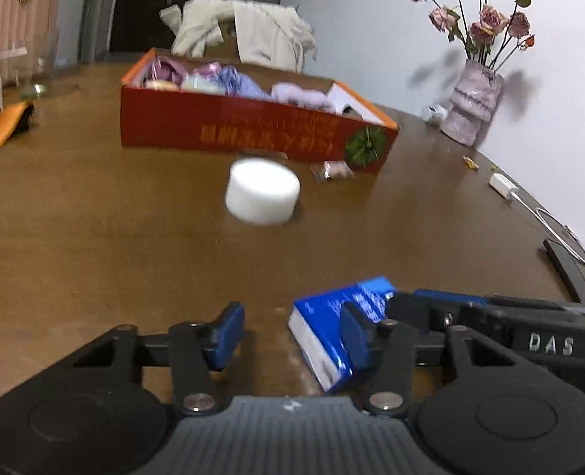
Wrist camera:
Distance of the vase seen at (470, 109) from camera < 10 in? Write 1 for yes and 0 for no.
0
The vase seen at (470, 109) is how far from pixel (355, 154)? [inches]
approx 22.8 in
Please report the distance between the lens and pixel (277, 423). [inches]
I'd estimate 2.1 in.
